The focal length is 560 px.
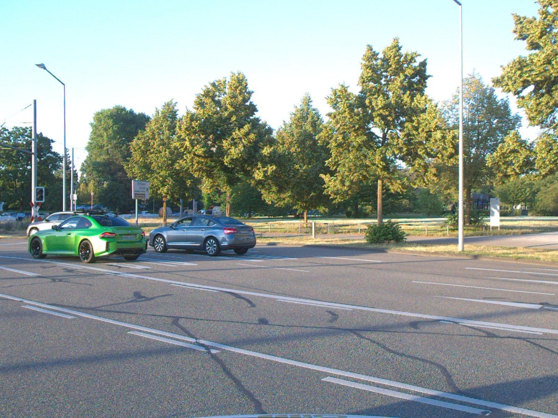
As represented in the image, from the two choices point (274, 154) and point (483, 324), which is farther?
point (274, 154)

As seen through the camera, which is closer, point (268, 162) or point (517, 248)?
point (517, 248)

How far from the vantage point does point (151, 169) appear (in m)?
47.2

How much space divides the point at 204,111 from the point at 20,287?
22074mm

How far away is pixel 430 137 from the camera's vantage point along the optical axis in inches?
986

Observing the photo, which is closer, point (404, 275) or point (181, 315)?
point (181, 315)

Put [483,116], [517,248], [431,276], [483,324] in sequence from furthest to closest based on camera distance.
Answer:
[483,116] → [517,248] → [431,276] → [483,324]

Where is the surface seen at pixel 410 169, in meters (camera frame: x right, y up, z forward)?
(5.94, 1.72, 25.47)

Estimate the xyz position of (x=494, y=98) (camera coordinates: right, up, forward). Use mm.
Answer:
(12662, 6205, 33299)

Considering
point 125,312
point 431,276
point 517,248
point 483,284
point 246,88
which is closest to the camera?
point 125,312

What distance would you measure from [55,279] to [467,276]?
1000 centimetres

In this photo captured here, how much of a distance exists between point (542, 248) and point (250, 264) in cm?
1325

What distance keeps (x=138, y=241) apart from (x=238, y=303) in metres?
7.96

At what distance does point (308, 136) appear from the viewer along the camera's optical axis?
39099mm

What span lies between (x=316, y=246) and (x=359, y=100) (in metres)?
6.81

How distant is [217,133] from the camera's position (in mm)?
32507

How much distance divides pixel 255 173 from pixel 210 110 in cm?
429

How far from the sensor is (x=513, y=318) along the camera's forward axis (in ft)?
27.9

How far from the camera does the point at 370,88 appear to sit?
28.2 m

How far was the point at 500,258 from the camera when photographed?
65.7 feet

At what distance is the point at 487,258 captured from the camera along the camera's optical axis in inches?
804

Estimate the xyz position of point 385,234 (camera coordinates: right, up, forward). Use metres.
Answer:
(5.05, -1.13, 26.70)

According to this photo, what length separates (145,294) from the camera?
1060 centimetres
